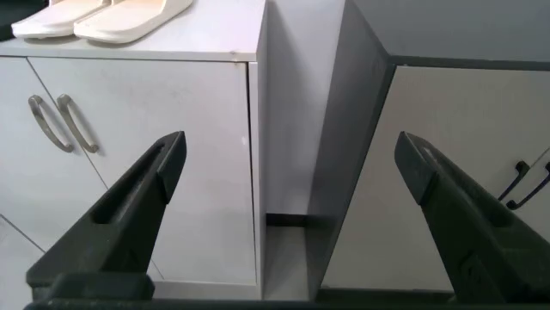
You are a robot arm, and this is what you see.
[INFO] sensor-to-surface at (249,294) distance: 0.77m
